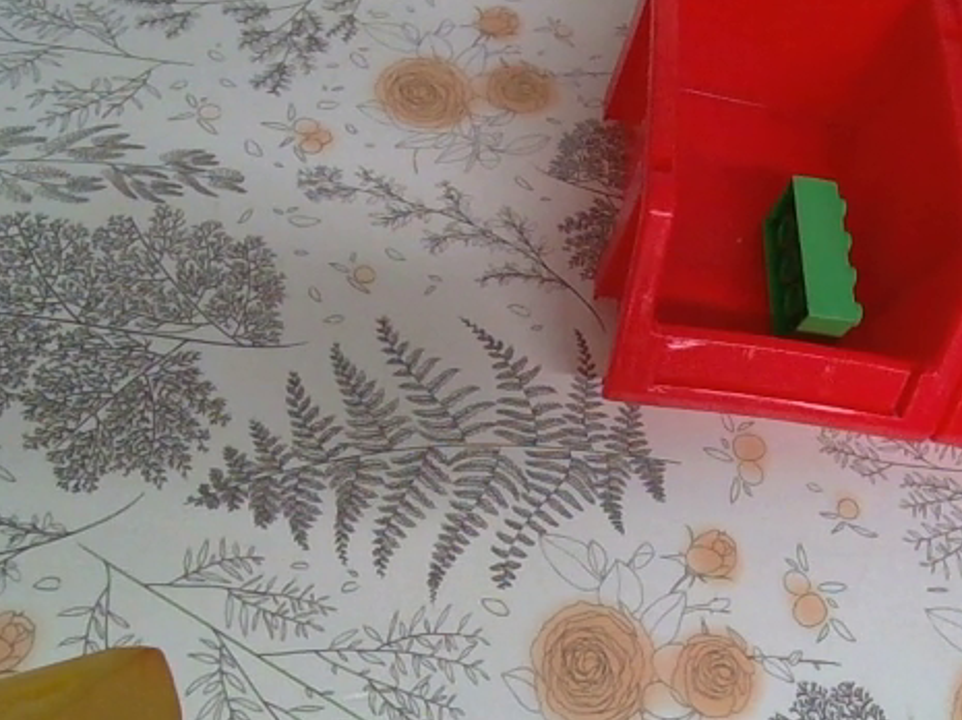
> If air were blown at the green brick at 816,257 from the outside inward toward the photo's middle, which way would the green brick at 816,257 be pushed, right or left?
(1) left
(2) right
1
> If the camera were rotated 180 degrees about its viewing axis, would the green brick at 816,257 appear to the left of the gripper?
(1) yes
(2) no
1
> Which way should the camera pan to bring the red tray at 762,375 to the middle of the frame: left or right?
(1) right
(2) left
1
